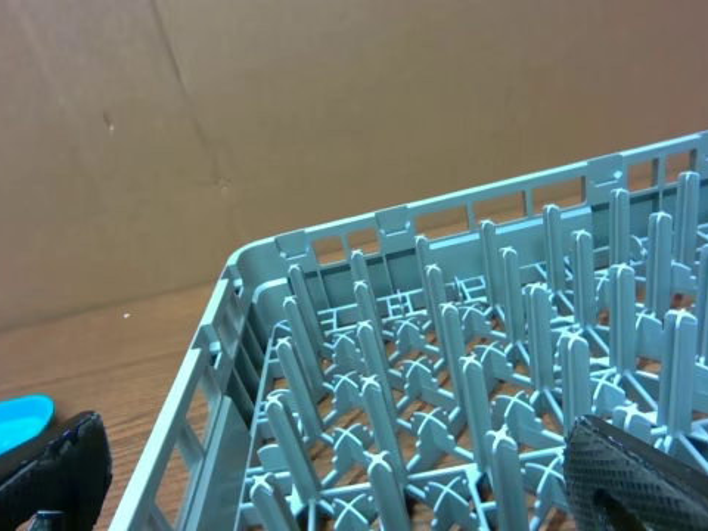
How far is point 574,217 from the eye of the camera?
16.88 inches

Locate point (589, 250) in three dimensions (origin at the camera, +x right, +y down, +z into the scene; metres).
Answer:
(0.163, -0.011, 0.338)

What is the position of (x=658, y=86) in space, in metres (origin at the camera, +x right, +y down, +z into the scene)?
(0.342, -0.202, 0.546)

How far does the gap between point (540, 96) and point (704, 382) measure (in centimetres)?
37.3

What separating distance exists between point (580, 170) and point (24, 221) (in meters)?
0.643

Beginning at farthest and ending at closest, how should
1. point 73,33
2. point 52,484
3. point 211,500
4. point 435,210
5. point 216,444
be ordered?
point 73,33, point 435,210, point 216,444, point 211,500, point 52,484

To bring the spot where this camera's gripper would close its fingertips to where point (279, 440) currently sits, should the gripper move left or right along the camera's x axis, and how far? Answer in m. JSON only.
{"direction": "left", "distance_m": 0.038}

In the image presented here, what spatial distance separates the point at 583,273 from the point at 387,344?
0.548 feet

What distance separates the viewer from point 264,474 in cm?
31.6

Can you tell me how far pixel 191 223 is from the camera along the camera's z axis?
60.1cm

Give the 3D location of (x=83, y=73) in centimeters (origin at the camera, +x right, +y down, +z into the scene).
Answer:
(-30.3, -21.5, 51.8)

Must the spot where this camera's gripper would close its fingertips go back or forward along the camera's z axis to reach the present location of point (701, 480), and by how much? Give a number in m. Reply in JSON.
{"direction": "back", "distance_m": 0.026}

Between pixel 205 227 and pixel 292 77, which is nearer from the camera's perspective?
pixel 292 77

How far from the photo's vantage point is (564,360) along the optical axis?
0.256 m

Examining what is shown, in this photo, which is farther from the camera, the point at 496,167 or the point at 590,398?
the point at 496,167

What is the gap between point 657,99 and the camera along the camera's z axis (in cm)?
55.2

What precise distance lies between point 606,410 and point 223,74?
482 mm

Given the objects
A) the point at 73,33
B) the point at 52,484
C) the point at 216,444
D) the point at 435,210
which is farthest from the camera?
the point at 73,33

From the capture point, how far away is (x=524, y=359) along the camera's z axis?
36.2 cm

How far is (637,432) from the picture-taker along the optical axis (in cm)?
27.3

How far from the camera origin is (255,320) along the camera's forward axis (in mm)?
430

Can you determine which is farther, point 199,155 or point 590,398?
point 199,155

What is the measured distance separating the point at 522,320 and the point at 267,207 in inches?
13.53

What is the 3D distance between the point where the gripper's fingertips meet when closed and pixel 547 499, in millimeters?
204

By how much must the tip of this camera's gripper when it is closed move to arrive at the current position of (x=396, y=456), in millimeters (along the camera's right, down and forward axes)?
(27, 71, 170)

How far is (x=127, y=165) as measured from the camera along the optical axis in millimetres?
566

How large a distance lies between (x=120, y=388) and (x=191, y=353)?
0.223 m
